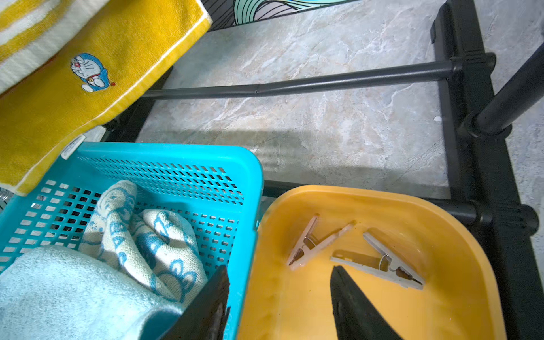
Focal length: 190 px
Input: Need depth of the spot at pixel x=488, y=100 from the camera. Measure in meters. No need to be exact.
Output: Looks like 0.19 meters.
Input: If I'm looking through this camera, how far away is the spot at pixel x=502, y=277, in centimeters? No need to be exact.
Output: Roughly 14 centimeters from the viewpoint.
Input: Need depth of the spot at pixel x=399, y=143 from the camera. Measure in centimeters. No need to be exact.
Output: About 23 centimeters.
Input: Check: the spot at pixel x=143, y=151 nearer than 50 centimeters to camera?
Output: Yes
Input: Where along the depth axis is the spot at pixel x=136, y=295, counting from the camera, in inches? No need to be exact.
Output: About 8 inches from the camera.
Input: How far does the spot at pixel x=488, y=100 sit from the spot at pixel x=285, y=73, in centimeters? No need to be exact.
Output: My estimate is 26 centimeters.
